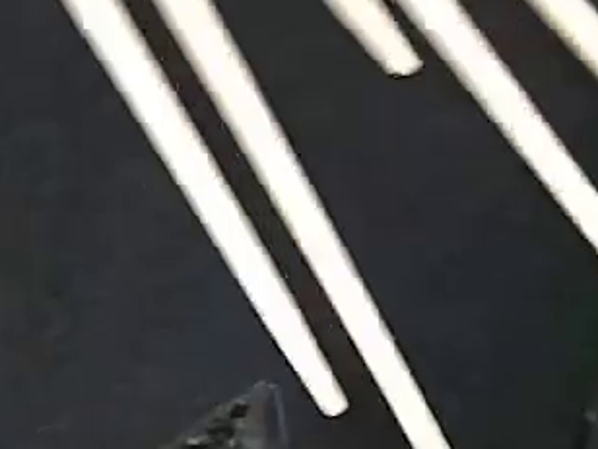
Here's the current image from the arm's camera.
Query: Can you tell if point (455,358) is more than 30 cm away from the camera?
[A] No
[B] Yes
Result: [A] No
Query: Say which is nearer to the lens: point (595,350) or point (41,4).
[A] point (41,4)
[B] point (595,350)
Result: [A] point (41,4)
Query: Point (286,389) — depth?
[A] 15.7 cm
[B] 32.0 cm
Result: [A] 15.7 cm
